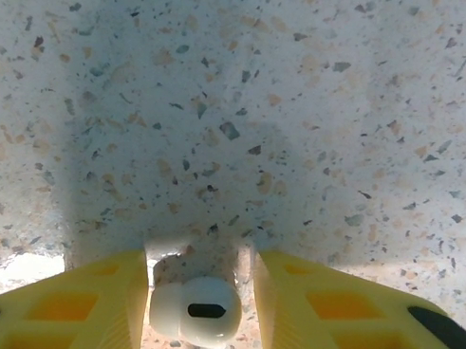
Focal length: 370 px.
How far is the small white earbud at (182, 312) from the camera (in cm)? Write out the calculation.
True span ~ 2.2 cm
Edge pixels: (150, 312), (241, 312)
Span in pixels = 241 - 150 = 91 px
Depth = focal length * true span / span in pixels = 370 * 2.2 / 91 = 8.9 cm
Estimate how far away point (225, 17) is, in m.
0.077
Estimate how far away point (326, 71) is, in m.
0.082
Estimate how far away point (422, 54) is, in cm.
8.2
